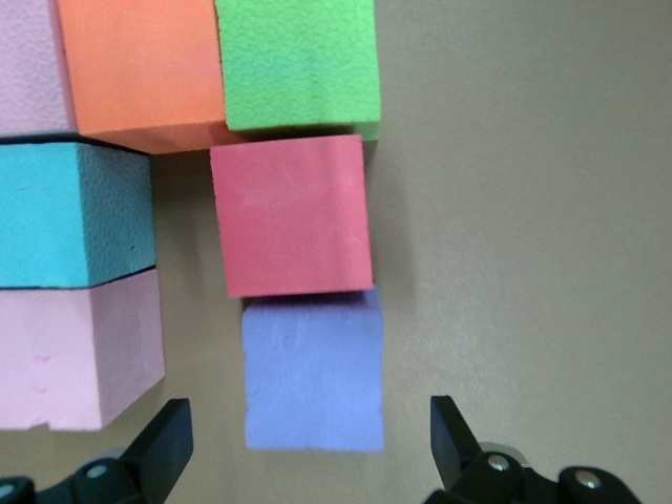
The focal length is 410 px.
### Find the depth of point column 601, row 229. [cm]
Maybe 21.1 centimetres.

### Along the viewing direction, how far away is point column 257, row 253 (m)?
Roughly 0.158 metres.

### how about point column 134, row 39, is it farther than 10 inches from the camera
no

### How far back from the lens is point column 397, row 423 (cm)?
About 22.9 centimetres from the camera.

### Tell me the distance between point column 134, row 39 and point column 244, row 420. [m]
Estimated: 0.196 metres.

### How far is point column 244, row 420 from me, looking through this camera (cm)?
Roughly 23.3 centimetres from the viewpoint.

